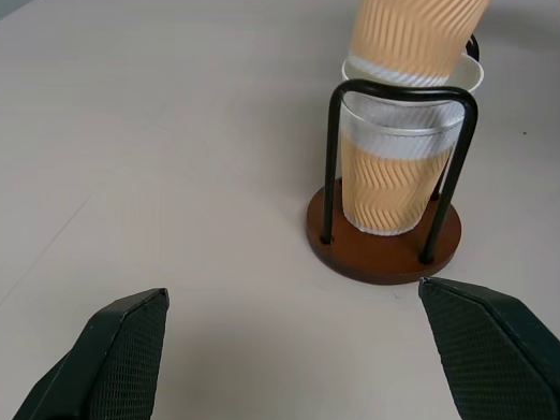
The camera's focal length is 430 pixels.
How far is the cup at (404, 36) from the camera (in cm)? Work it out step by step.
Actual size ~ 5.3 cm
Endpoints: (353, 36), (470, 36)
Size in pixels = 470 - 353 = 117 px
Depth = focal length * actual size / size in pixels = 430 * 5.3 / 117 = 19.5 cm
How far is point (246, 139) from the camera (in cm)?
35.5
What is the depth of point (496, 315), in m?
0.074
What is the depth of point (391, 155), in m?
0.223
